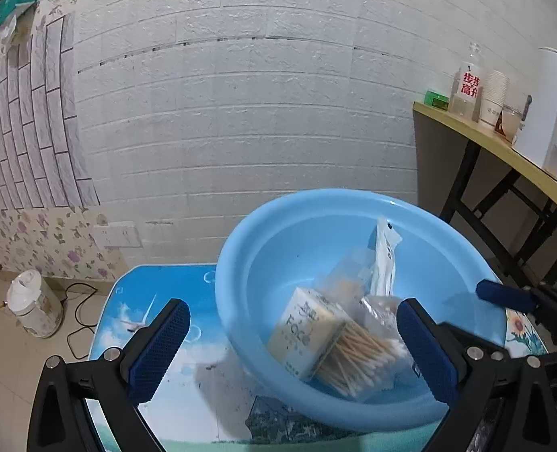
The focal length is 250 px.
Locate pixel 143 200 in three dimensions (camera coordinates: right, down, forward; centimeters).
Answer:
(-38.4, -7.2, 62.8)

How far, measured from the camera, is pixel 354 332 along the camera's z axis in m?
0.17

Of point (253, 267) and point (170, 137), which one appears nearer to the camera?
point (253, 267)

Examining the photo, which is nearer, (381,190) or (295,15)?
(295,15)

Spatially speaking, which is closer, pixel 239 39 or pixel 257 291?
pixel 257 291

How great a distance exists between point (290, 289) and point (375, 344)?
129mm

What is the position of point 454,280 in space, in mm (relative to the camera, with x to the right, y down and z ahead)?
(187, 58, 210)

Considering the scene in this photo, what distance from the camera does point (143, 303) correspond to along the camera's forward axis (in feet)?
0.83

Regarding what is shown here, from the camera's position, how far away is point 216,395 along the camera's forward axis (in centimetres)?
17.7

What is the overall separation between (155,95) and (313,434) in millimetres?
652

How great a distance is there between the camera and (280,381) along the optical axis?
0.11 meters

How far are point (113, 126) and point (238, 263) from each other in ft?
1.85

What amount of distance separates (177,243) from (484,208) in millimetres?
903

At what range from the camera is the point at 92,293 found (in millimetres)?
824

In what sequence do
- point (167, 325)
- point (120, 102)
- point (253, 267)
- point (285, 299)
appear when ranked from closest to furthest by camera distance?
point (167, 325), point (253, 267), point (285, 299), point (120, 102)

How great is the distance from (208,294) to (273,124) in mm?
426

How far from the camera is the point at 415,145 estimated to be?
599mm

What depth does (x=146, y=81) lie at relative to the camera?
440mm

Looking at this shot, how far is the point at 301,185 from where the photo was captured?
655mm

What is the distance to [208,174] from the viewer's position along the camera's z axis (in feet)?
1.99

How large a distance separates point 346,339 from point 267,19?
0.58 metres

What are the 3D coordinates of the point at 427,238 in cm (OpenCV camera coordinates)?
(17.4, 1.4, 25.2)

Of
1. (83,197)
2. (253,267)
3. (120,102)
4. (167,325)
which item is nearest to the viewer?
(167,325)
